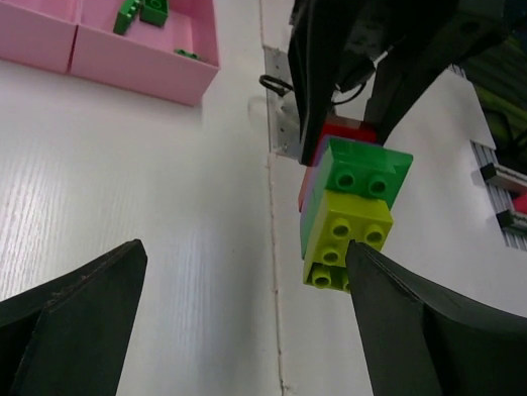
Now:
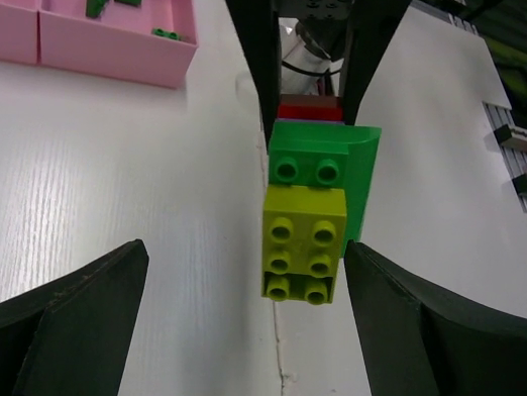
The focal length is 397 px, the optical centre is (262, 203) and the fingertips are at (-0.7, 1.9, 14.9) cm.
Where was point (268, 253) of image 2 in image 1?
[323, 247]
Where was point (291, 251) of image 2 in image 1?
[342, 247]
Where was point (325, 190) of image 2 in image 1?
[373, 200]
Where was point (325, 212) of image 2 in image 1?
[376, 217]
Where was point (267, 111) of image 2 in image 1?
[312, 128]
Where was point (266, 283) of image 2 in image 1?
[310, 274]
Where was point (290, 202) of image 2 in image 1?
[348, 206]
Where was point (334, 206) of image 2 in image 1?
[382, 213]
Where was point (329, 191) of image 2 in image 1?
[376, 201]
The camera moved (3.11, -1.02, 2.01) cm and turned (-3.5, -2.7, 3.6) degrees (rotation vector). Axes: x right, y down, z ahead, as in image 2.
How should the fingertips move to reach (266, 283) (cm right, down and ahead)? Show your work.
Match in image 1: (310, 274)
Lens distortion: small
Corrected for the turn = (310, 274) rotated by (3.5, 2.7, -3.6) degrees = (332, 246)
Shift in x = 332 - 266 = 66 px
Pixels from centre = 332 - 262 = 70 px
Depth = (focal length · move right - pixels from centre · move ahead) / shift = (397 · 3.11 - 70 · 2.01) / 66 = (1234.67 - 140.7) / 66 = 1093.97 / 66 = 16.6 cm
Right of the camera = (x - centre x) · depth / focal length = (266 - 262) · 16.6 / 397 = 0.2 cm
Down from the camera = (y - centre y) · depth / focal length = (283 - 203) · 16.6 / 397 = 3.3 cm
From the fingertips = (right, down, depth) - fingertips = (0.2, 3.3, 16.6) - (-0.7, 1.9, 14.9) = (0.9, 1.4, 1.7) cm
Would the fingertips close on that exact spot? no
